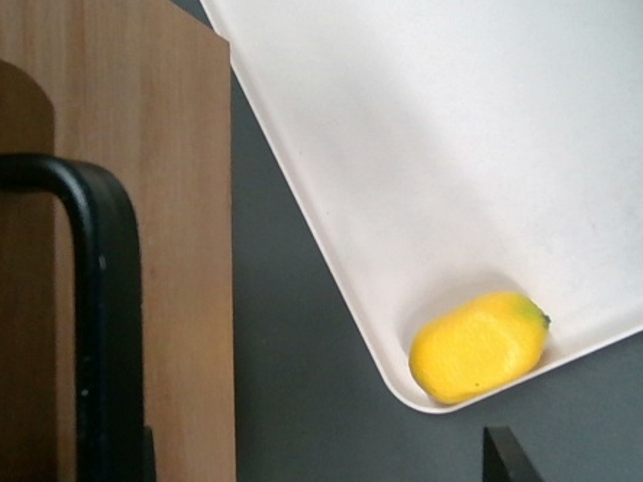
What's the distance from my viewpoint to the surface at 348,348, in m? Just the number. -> 0.379
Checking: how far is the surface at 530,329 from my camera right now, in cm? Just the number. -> 29.7
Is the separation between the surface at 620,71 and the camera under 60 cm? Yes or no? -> yes
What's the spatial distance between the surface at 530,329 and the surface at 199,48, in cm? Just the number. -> 21.7
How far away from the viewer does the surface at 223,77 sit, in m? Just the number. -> 0.229
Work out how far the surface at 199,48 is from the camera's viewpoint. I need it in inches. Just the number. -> 8.4
